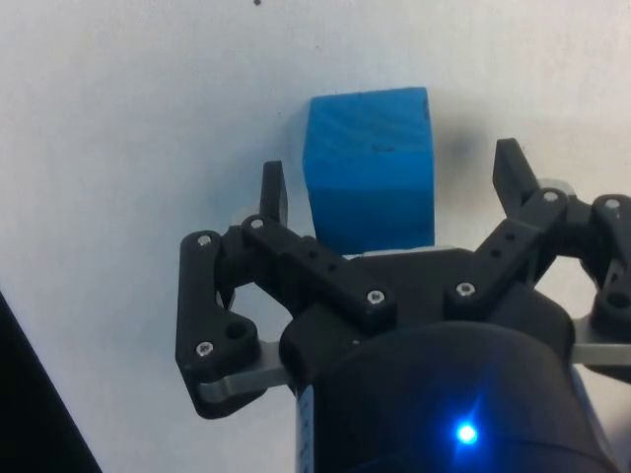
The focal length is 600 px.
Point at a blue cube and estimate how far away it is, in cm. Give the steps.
Pixel: (373, 165)
Endpoints: (305, 178), (433, 166)
Apparent span = sqrt((433 - 305)^2 + (178 - 166)^2) = 129 px
Actual span: about 4.8 cm
Distance from the camera = focal length * actual span / apparent span = 600 * 4.8 / 129 = 22.3 cm
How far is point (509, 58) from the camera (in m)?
0.243
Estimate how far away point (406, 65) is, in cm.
24.7
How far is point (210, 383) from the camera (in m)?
0.146
